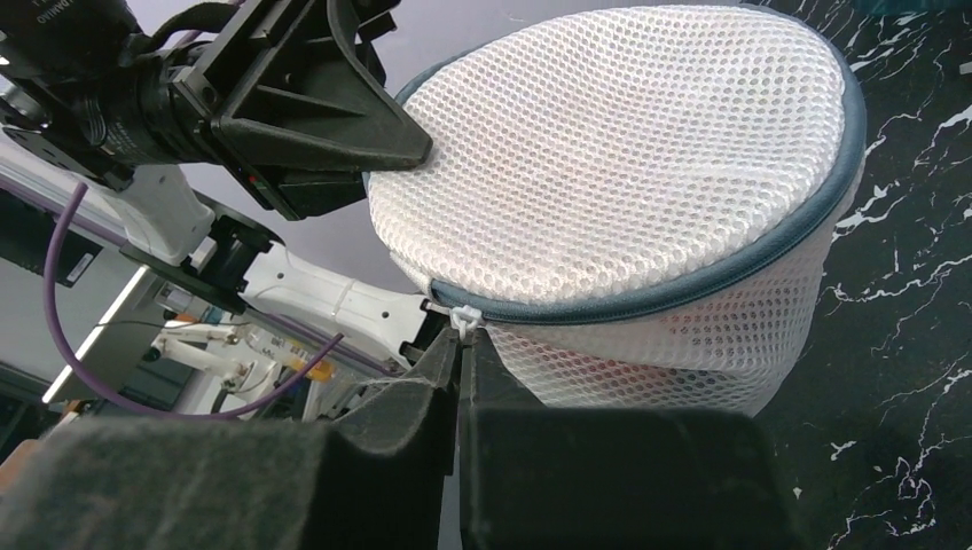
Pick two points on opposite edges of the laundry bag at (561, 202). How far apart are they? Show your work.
Actual span ≈ 14.3 cm
Opposite edges: (369, 195), (841, 213)
Span in pixels = √((841 − 369)² + (213 − 195)²) = 472 px
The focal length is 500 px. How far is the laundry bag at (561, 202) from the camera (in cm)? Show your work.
Depth = focal length × actual span ÷ span in pixels = 500 × 14.3 ÷ 472 = 15.1 cm
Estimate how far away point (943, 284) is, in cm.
28.5
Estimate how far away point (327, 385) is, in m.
1.034
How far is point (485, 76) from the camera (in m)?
0.200
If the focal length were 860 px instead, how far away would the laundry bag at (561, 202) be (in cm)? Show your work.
Depth = focal length × actual span ÷ span in pixels = 860 × 14.3 ÷ 472 = 26.1 cm
